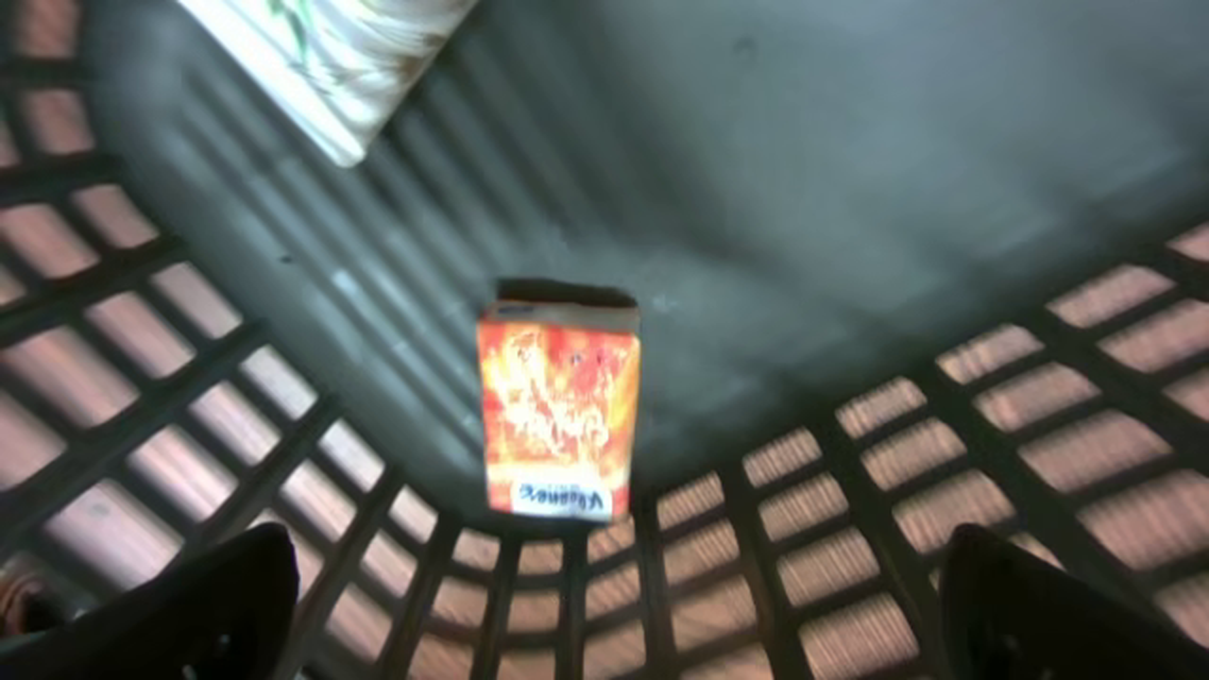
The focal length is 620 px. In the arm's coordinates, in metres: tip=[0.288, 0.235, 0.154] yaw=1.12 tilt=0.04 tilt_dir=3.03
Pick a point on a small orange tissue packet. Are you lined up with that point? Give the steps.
Small orange tissue packet: at (560, 350)
Going straight down, the gripper lands at: (610, 304)
Error right in the picture ~ -0.015 m
Error up in the picture ~ -0.008 m
Picture right, in the arm's axes = (cos(yaw), sin(yaw)) = (cos(1.12), sin(1.12)) = (0.436, 0.900)
Picture up, in the arm's axes = (-sin(yaw), cos(yaw)) = (-0.900, 0.436)
Move = error right * picture right + error up * picture up = -0.015 * (0.436, 0.900) + (-0.008) * (-0.900, 0.436) = (0.001, -0.017) m
Goal = tip + move = (0.288, 0.235) + (0.001, -0.017) = (0.289, 0.218) m
Distance to move = sqrt(0.001**2 + (-0.017)**2) = 0.017 m
Lined up (within 0.02 m)? 0.017 < 0.02, so yes
